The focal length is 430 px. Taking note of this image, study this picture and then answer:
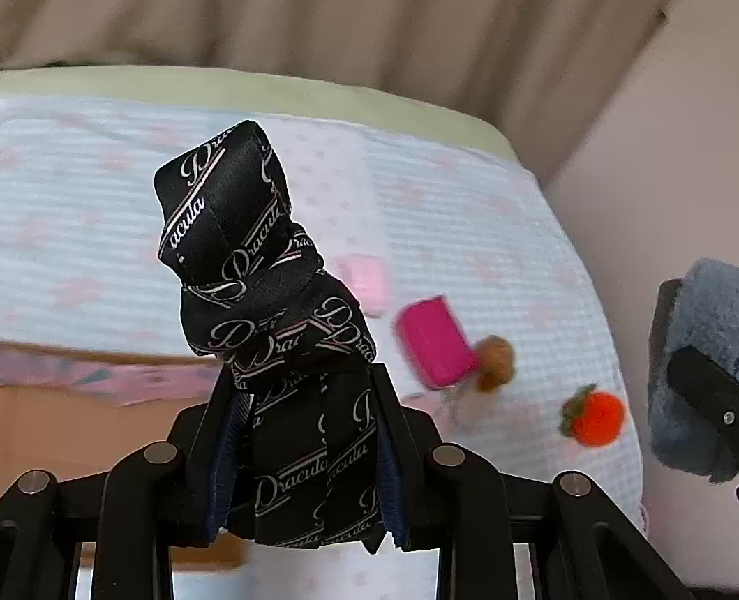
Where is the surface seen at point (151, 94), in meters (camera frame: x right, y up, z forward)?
(-0.338, 0.325, 0.558)

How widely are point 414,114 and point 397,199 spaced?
268 mm

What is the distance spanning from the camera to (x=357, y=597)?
0.335 metres

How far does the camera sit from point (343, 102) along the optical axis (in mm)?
702

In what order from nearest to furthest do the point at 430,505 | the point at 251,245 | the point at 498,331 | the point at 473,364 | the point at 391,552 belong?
the point at 430,505, the point at 251,245, the point at 391,552, the point at 473,364, the point at 498,331

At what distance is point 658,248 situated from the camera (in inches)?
25.84

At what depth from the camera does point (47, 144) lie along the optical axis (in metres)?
0.443

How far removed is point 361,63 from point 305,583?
82.1cm

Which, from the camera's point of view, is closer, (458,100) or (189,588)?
(189,588)

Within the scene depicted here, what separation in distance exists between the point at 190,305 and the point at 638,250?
83.5 centimetres

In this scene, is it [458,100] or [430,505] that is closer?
[430,505]

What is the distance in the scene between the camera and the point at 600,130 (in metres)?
0.764

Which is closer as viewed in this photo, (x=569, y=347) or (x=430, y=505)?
(x=430, y=505)

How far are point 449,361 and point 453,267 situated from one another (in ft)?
0.525

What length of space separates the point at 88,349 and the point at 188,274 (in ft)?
1.224

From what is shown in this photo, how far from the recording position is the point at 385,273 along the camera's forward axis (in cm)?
52.7

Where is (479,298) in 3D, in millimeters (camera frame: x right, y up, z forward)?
(146, 0, 558)

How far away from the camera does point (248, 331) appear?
94 mm

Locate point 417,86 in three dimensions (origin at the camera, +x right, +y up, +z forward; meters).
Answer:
(0.112, 0.439, 0.812)

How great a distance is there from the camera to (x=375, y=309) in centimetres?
49.2

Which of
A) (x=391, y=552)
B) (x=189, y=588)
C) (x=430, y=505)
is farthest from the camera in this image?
(x=391, y=552)

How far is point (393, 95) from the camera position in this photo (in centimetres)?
77.2

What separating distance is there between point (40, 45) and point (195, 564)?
83.4cm
